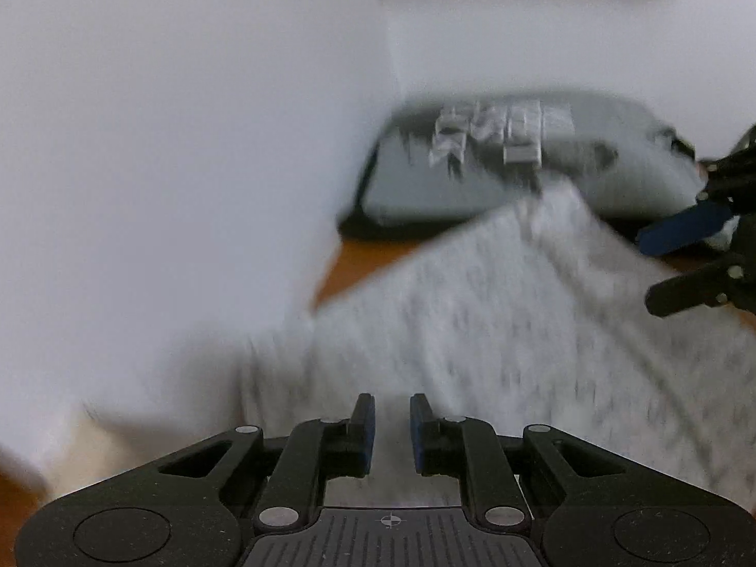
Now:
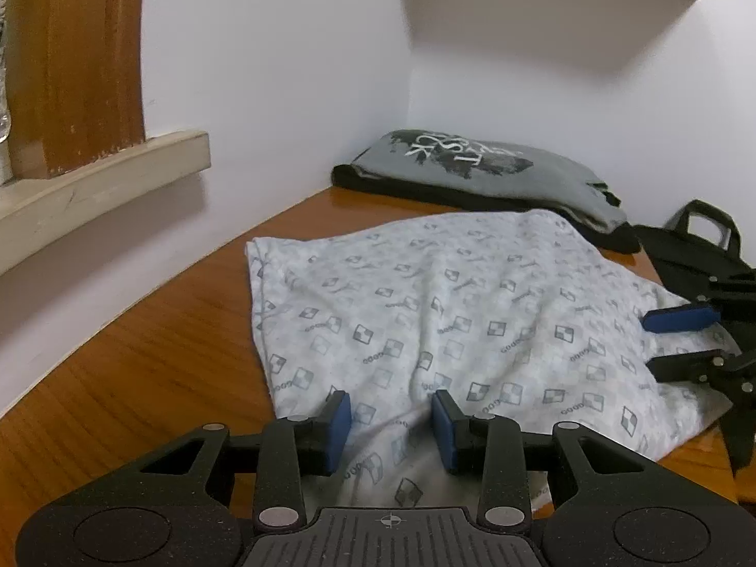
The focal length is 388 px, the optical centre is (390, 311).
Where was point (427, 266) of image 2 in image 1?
hidden
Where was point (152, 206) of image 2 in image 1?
hidden
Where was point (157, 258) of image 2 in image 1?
hidden
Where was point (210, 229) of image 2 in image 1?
hidden
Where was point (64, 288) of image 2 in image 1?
out of view
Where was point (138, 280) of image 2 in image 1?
out of view
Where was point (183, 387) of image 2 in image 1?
out of view
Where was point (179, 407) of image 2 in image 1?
out of view
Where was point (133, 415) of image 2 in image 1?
out of view
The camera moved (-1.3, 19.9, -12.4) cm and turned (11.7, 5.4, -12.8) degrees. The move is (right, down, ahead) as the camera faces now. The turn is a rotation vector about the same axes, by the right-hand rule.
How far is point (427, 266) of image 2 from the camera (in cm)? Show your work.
Same point in image 1: hidden, so can't triangulate
Estimated depth ≈ 24.1 cm
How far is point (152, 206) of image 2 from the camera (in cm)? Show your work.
Same point in image 1: hidden, so can't triangulate
Estimated depth ≈ 23.6 cm
